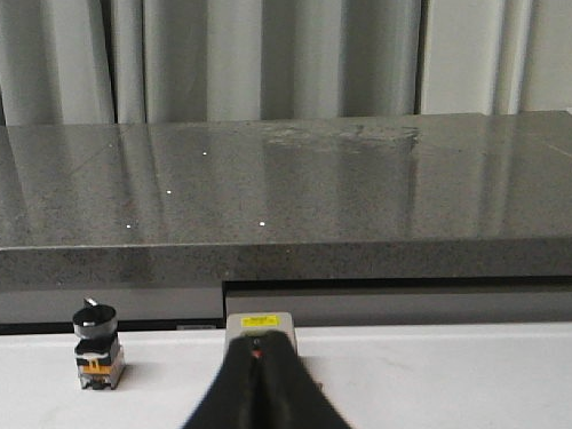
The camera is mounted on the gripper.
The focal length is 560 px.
**Question:** Of the surface at 415,118 and the surface at 122,333, which lies nearer to the camera?
**Answer:** The surface at 122,333

**Question:** Can you measure the surface at 415,118 to the surface at 275,197?
**Answer:** 52.9 cm

**Question:** Depth ordering question: the surface at 275,197 in front of the surface at 549,269 relative to the camera?
**Answer:** No

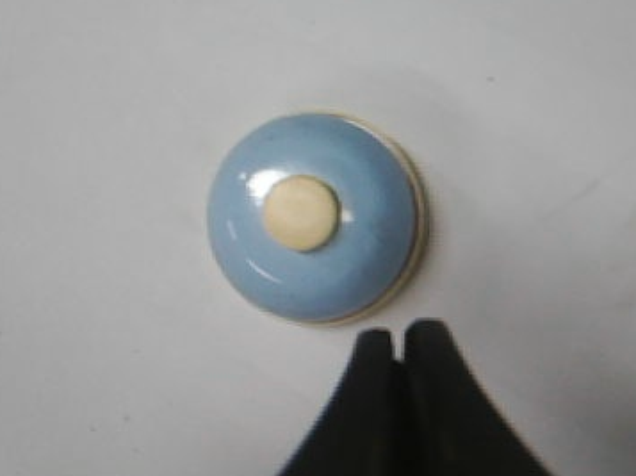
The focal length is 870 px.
**Question:** Of the surface at 123,18 and the surface at 301,132, which lies nearer to the camera?
**Answer:** The surface at 301,132

**Question:** Can you measure the surface at 535,81 to the surface at 476,257?
**Answer:** 5.6 cm

